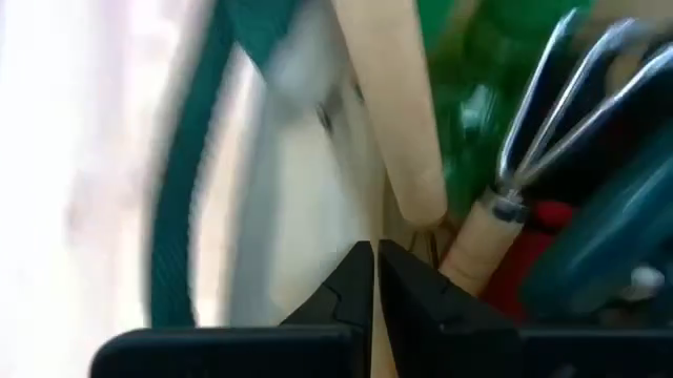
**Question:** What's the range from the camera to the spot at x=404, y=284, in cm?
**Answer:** 7.5 centimeters

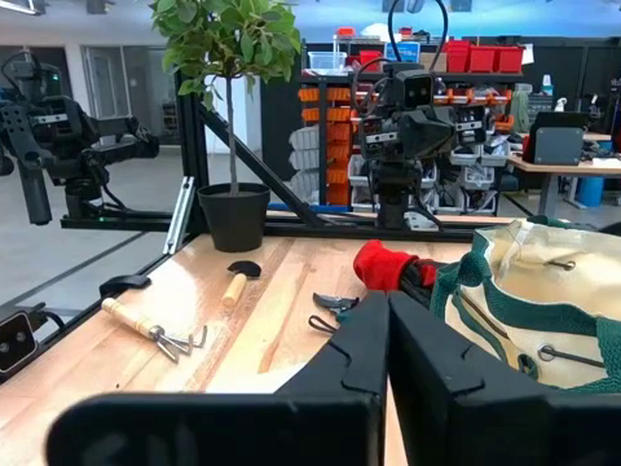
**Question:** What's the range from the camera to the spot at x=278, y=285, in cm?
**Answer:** 58.6 centimeters

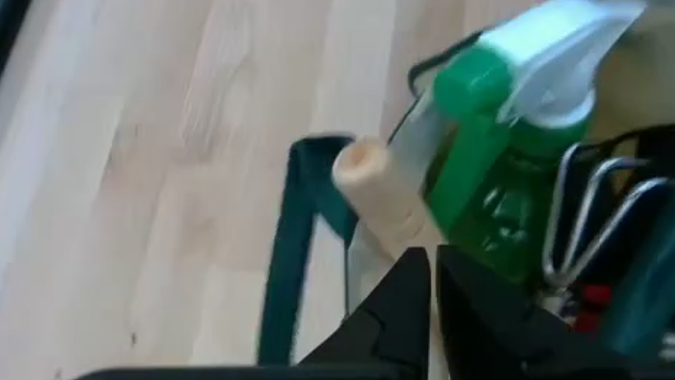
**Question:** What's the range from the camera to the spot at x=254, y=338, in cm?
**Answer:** 27.6 centimeters

